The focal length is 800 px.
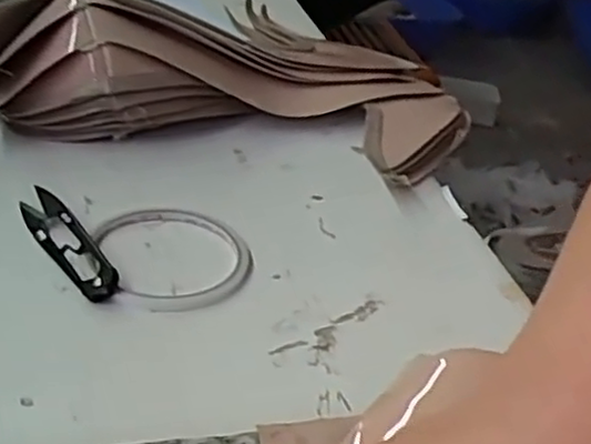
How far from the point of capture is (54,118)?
0.487m

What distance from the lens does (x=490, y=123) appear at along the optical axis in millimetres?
2432

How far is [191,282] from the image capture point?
0.405m

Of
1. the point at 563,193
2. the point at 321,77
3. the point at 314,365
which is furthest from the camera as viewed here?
the point at 563,193

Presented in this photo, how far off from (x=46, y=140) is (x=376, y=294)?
23.5 cm

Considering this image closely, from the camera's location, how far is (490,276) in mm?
434

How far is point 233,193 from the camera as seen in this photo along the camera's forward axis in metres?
0.477

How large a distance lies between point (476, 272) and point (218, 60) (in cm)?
22.9

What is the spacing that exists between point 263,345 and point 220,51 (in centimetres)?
24.9

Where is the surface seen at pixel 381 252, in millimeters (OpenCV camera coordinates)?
(49, 17, 450)

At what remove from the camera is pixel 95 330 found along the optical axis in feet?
1.218

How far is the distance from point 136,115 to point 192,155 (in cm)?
4.2

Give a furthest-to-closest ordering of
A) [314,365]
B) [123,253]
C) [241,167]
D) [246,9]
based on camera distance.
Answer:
[246,9] > [241,167] > [123,253] > [314,365]

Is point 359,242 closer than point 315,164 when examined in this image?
Yes

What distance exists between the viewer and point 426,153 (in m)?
0.520

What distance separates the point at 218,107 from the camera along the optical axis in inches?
20.81

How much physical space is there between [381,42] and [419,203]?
0.926m

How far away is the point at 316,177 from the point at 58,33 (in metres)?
0.180

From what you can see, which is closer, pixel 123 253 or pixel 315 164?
pixel 123 253

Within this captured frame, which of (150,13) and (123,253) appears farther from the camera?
(150,13)

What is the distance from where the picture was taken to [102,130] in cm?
50.0

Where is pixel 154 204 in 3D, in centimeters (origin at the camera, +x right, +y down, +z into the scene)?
(-8.0, -1.0, 45.1)

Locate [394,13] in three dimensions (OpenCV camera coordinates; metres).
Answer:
(0.317, -0.669, 2.565)
